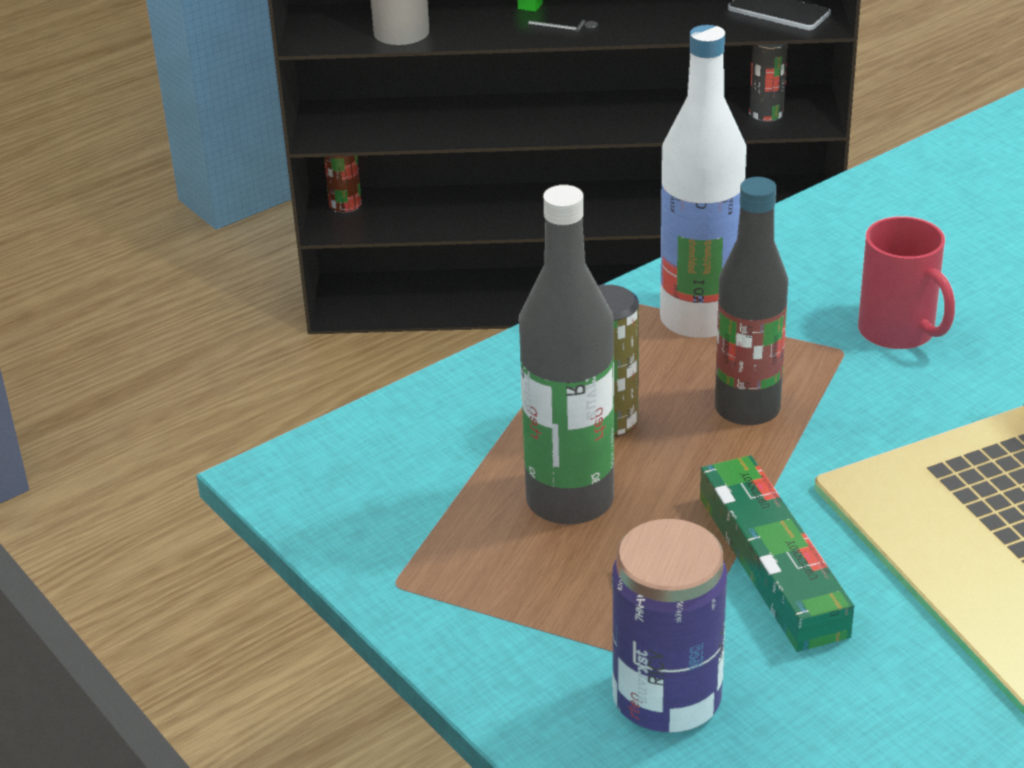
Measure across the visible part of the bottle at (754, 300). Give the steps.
Physical span ≈ 5.8 cm
Edge pixels: (718, 299), (786, 302)
Span in pixels = √((786 - 718)² + (302 - 299)²) = 68 px
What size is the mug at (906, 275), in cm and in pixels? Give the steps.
Physical span ≈ 12.3 cm
Edge pixels: (906, 217), (906, 348)
Span in pixels = 348 - 217 = 131 px
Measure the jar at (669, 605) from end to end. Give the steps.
Physical span ≈ 16.1 cm
Edge pixels: (669, 519), (669, 731)
Span in pixels = 731 - 519 = 212 px
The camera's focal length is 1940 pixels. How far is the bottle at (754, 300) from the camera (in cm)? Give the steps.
Distance = focal length × physical span / span in pixels = 1940 × 5.8 / 68 = 165.5 cm
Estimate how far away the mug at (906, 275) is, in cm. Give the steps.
Distance = focal length × physical span / span in pixels = 1940 × 12.3 / 131 = 182.2 cm
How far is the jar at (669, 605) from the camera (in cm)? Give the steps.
Distance = focal length × physical span / span in pixels = 1940 × 16.1 / 212 = 147.3 cm
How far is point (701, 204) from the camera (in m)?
1.759
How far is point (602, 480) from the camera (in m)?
1.624
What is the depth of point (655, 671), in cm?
140.2
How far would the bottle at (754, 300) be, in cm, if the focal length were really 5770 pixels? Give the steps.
Distance = focal length × physical span / span in pixels = 5770 × 5.8 / 68 = 492.1 cm
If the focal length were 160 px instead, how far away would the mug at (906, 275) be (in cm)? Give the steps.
Distance = focal length × physical span / span in pixels = 160 × 12.3 / 131 = 15.0 cm
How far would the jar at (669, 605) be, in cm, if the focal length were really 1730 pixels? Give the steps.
Distance = focal length × physical span / span in pixels = 1730 × 16.1 / 212 = 131.4 cm
